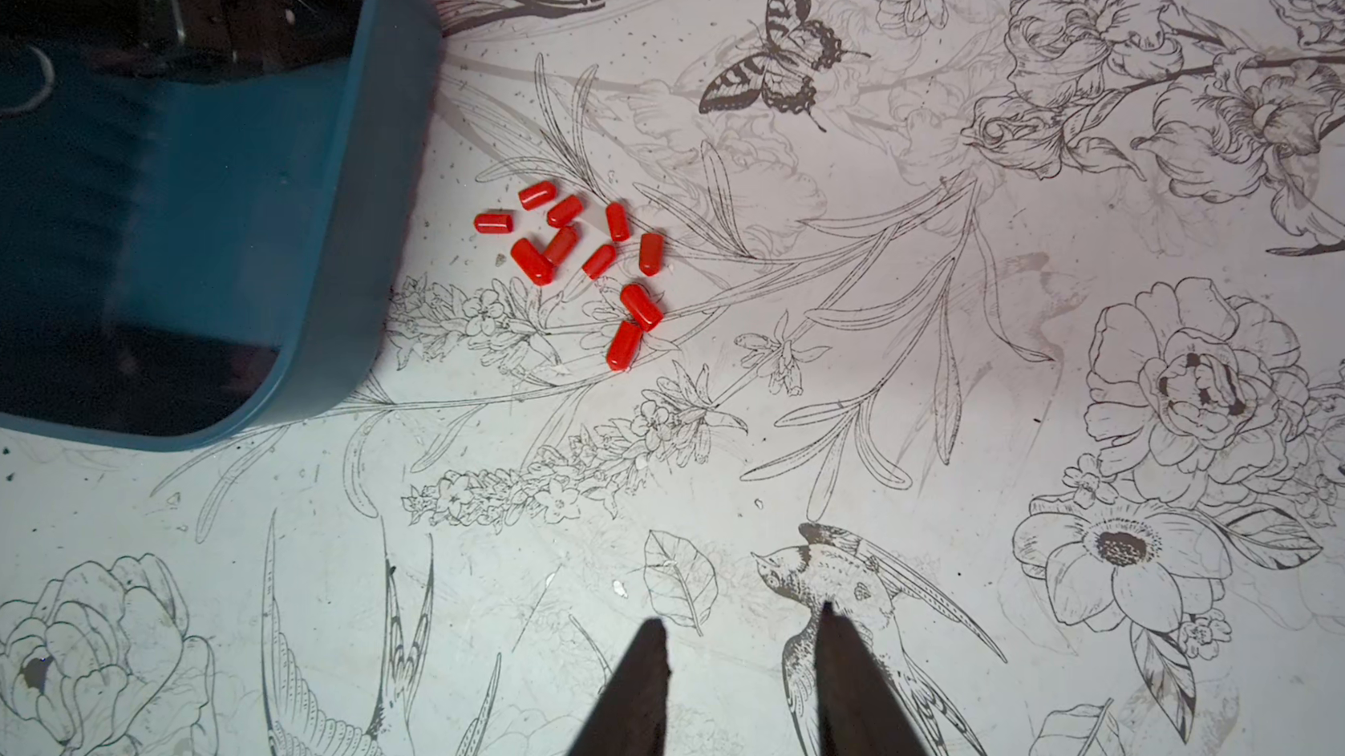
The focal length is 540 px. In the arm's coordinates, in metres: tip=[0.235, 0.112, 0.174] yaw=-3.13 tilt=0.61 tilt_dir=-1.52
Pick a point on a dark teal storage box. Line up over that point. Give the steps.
Dark teal storage box: at (200, 213)
Going straight down, the gripper lands at: (756, 510)
Error right in the image ≈ -0.291 m
Error up in the image ≈ 0.136 m
Image right, in the arm's axes = (cos(yaw), sin(yaw)) = (cos(-3.13), sin(-3.13)) = (-1.000, -0.012)
Image up, in the arm's axes = (-sin(yaw), cos(yaw)) = (0.012, -1.000)
Move = error right · image right + error up · image up = -0.291 · (-1.000, -0.012) + 0.136 · (0.012, -1.000) = (0.293, -0.133) m
Goal = tip + move = (0.235, 0.112) + (0.293, -0.133) = (0.528, -0.021) m
Length of the move = √(0.293² + (-0.133)²) = 0.322 m
Lined up to begin with (within 0.02 m)? 0.322 ≥ 0.02, so no
